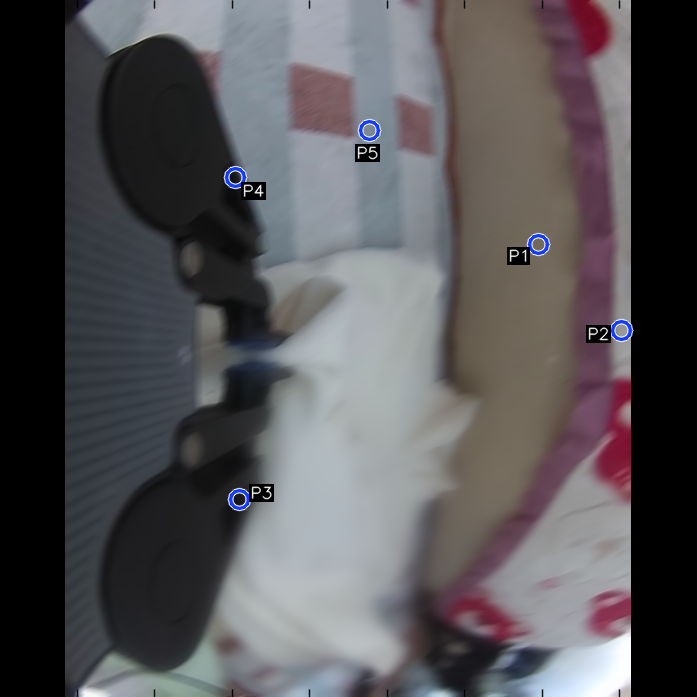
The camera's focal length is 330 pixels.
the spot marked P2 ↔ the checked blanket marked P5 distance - 347 mm
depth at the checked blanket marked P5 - 276 mm
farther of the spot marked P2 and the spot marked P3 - The spot marked P2
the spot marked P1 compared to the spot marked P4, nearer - The spot marked P4
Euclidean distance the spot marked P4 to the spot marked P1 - 365 mm
